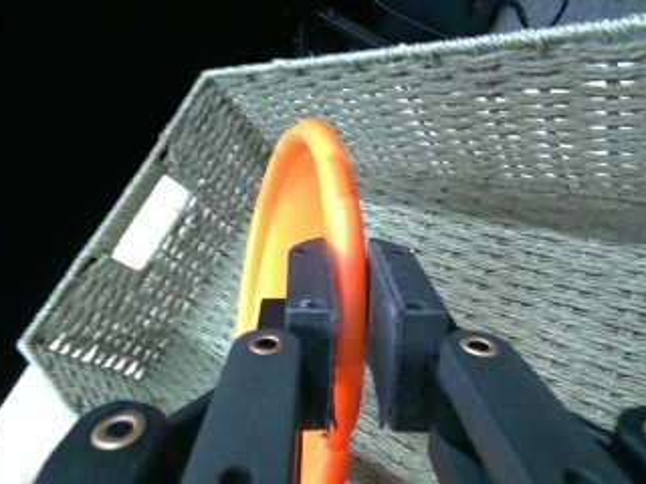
(1) Range to the surface at column 426, row 343?
A) 46 millimetres
B) 74 millimetres
C) 18 millimetres
D) 28 millimetres
Solution: B)
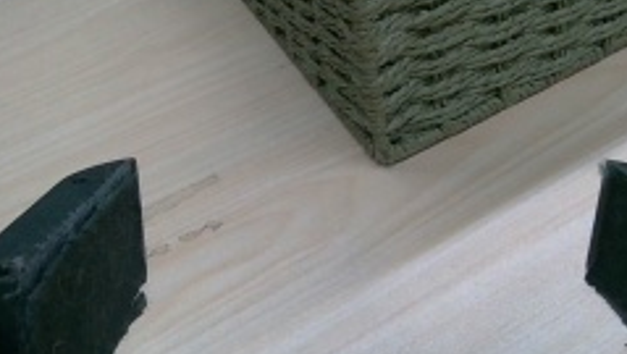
(2) Range to the surface at column 200, row 59?
A) 640 millimetres
B) 321 millimetres
Solution: B)
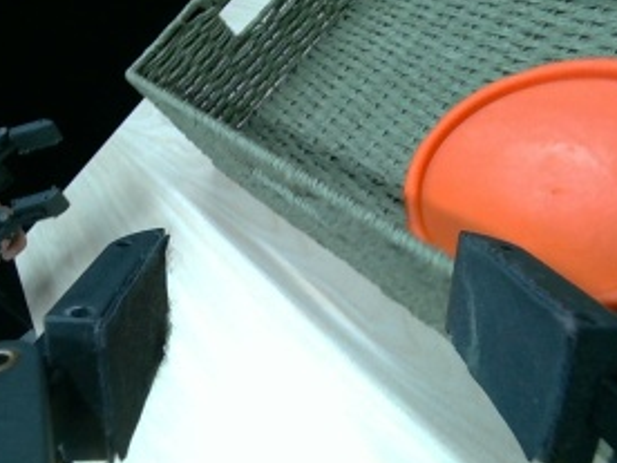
(3) Range to the surface at column 95, row 381?
A) 67 millimetres
B) 40 millimetres
Solution: A)
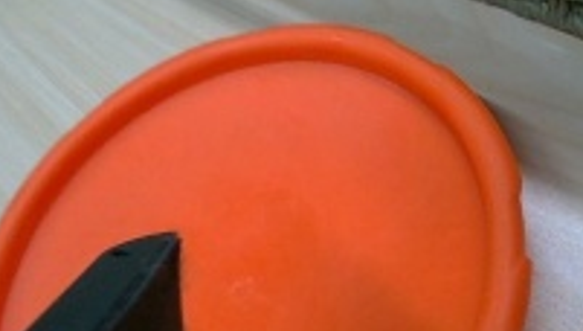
(4) Range to the surface at column 247, row 146?
A) 101 millimetres
B) 186 millimetres
Solution: B)
